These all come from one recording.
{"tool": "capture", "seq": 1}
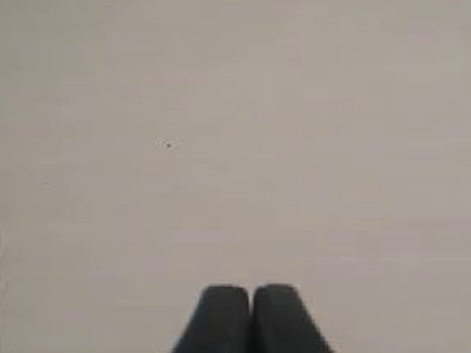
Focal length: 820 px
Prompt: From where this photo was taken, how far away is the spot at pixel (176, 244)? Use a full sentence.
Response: The spot at pixel (176, 244) appears at a camera distance of 41.7cm.

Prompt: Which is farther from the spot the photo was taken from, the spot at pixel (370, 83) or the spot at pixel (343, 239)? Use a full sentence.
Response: Between the spot at pixel (370, 83) and the spot at pixel (343, 239), the greater distance from the camera belongs to the spot at pixel (370, 83).

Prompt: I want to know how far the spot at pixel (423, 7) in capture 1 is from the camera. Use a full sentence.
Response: The camera sees the spot at pixel (423, 7) in capture 1 at a depth of 62.2cm.

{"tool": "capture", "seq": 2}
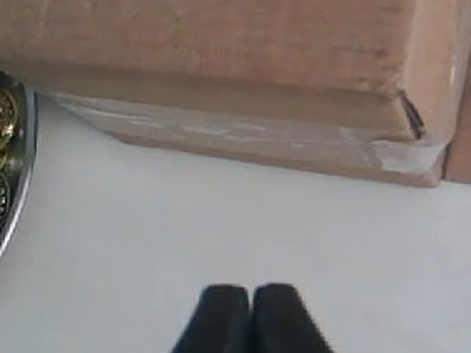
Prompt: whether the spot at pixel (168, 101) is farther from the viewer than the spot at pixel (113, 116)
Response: No

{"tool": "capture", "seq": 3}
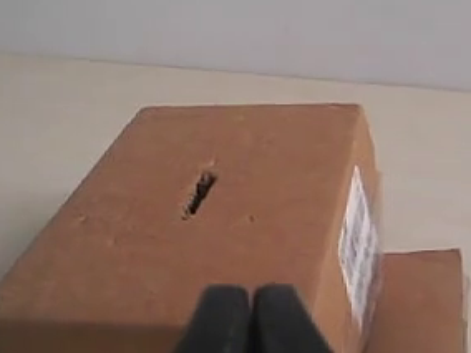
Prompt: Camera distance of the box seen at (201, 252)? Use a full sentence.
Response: From where the picture was taken, the box seen at (201, 252) is about 34.8cm away.

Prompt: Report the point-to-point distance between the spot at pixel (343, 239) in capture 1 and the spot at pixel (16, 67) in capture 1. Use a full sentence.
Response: A straight line from the spot at pixel (343, 239) in capture 1 to the spot at pixel (16, 67) in capture 1 would be 27.7cm long.

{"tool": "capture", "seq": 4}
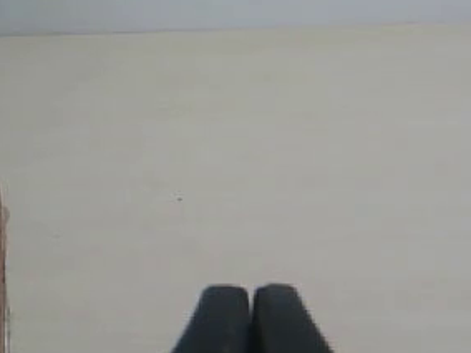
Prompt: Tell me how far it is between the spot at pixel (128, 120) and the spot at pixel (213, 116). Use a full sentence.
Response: Measured in 3D, the distance from the spot at pixel (128, 120) to the spot at pixel (213, 116) is 5.9cm.

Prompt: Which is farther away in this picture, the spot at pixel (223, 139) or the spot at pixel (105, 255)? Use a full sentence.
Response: Between the spot at pixel (223, 139) and the spot at pixel (105, 255), the one lying at greater depth is the spot at pixel (223, 139).

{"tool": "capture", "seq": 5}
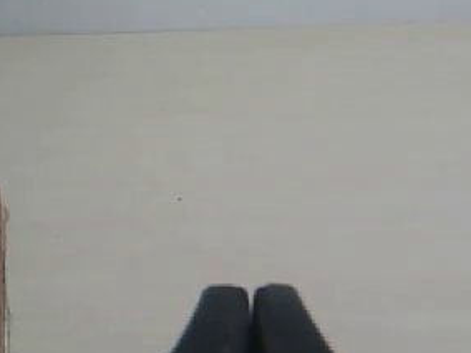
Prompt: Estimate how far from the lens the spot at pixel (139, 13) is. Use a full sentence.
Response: The spot at pixel (139, 13) is at a depth of 69.5cm.

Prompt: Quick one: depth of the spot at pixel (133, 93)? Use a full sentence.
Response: The spot at pixel (133, 93) lies at roughly 60.6cm from the camera.

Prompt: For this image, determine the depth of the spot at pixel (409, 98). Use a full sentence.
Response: The spot at pixel (409, 98) sits 59.1cm from the camera.

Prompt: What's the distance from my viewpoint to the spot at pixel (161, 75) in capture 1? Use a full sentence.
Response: The spot at pixel (161, 75) in capture 1 appears at a camera distance of 55.1cm.

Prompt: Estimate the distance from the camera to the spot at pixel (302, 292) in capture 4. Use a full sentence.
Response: The spot at pixel (302, 292) in capture 4 lies at roughly 42.4cm from the camera.

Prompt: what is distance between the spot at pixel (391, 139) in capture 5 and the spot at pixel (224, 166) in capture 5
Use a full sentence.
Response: In the real scene, the spot at pixel (391, 139) in capture 5 and the spot at pixel (224, 166) in capture 5 are separated by 11.6cm, point to point.

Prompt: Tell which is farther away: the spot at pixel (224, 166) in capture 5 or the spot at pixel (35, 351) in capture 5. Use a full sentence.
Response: Measured from the camera, the farther of the spot at pixel (224, 166) in capture 5 and the spot at pixel (35, 351) in capture 5 is the spot at pixel (224, 166) in capture 5.

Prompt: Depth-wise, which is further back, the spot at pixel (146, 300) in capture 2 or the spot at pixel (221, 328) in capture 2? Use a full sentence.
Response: Between the spot at pixel (146, 300) in capture 2 and the spot at pixel (221, 328) in capture 2, the one lying at greater depth is the spot at pixel (146, 300) in capture 2.

